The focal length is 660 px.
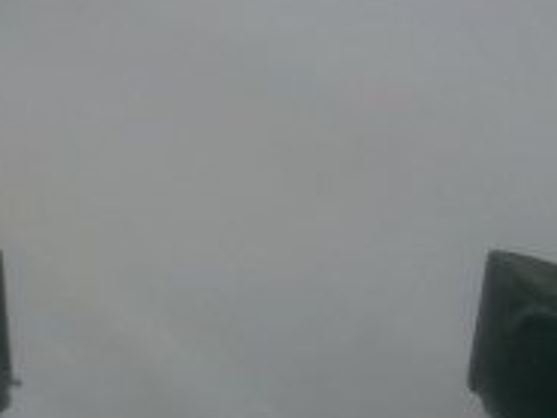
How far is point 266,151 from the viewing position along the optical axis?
0.253 meters

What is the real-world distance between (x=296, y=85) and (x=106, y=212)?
113 mm

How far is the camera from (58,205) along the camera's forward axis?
214mm

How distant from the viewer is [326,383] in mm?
178

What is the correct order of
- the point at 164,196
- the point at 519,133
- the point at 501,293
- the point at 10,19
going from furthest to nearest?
the point at 10,19 → the point at 519,133 → the point at 164,196 → the point at 501,293

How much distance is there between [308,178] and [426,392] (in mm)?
92

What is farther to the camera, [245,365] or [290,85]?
[290,85]

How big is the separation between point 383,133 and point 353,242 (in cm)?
6.7

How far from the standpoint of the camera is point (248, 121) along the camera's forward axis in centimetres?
26.6

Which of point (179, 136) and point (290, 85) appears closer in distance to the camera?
point (179, 136)

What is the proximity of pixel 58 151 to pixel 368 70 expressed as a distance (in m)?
0.146

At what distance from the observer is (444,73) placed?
31.3 centimetres

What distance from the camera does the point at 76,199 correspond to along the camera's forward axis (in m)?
0.218

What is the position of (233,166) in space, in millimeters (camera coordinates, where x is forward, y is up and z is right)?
(243, 15, -17)

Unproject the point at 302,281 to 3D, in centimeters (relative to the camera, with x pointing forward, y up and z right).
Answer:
(20.5, -2.2, 0.7)

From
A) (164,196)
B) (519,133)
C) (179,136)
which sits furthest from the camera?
(519,133)

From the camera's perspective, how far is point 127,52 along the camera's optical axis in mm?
295

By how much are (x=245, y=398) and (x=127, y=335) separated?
0.038m

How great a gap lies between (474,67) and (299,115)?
0.098 m

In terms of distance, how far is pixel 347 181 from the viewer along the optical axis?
0.805 ft

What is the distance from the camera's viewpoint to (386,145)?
265mm

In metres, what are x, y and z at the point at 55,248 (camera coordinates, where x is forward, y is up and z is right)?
(0.200, -0.012, -0.071)

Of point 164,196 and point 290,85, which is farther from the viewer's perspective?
point 290,85
